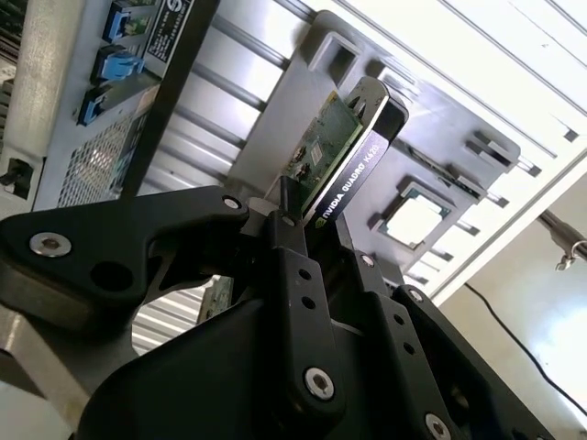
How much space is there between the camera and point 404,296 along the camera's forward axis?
0.365 ft

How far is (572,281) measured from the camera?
1577 millimetres

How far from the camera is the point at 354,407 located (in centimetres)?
6.9

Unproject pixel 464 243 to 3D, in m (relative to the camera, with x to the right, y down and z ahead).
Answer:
(0.182, 0.026, 0.381)

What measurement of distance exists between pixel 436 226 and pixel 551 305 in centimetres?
170.4

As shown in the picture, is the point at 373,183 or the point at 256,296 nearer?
the point at 256,296

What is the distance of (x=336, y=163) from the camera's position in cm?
12.9

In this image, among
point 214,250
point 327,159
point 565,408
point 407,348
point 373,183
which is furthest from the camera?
point 565,408

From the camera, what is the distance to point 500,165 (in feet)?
1.00

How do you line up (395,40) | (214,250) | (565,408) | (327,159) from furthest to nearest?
(565,408), (395,40), (327,159), (214,250)

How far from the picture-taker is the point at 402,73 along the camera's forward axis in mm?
277

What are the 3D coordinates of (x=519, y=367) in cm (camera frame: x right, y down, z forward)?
(116.9, 76.2, 184.8)

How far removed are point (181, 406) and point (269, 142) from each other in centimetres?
28.4

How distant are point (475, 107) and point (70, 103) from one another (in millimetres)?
300

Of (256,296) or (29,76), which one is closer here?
(256,296)

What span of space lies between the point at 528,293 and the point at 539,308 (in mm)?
122

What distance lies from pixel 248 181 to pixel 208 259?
0.24 m

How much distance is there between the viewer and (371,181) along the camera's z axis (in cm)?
33.8

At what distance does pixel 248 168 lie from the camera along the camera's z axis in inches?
13.20

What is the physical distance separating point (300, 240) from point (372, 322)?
0.03 meters

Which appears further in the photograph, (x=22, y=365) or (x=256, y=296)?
(x=256, y=296)

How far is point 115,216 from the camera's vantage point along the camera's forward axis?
8.0 cm

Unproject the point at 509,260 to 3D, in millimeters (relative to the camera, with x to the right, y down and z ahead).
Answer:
(909, 174, 1508)
